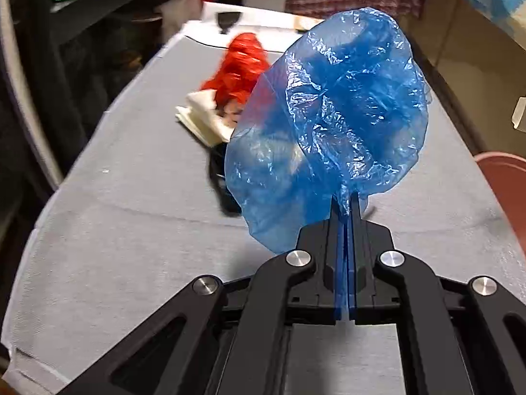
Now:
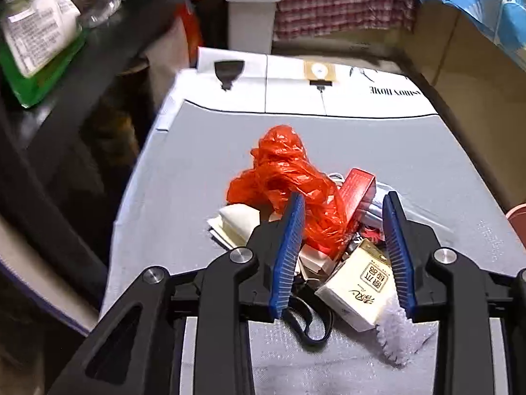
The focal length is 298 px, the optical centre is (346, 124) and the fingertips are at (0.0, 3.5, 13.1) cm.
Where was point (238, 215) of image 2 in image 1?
[201, 97]
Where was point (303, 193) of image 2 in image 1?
[252, 72]
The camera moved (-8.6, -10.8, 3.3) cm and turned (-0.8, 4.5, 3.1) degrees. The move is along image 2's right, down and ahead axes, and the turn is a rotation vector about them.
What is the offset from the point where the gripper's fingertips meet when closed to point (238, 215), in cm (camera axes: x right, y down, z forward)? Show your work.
In image 1: (201, 97)
Lens distortion: too large to triangulate
Estimated depth ≈ 24.8 cm
Right of the camera ≈ -9.7 cm
Down from the camera ≈ 8.2 cm
Offset = (right, down, depth) - fingertips = (-9.7, 8.2, 24.8) - (0.0, 3.5, 13.1) = (-9.7, 4.7, 11.7) cm
Between the fingers? no
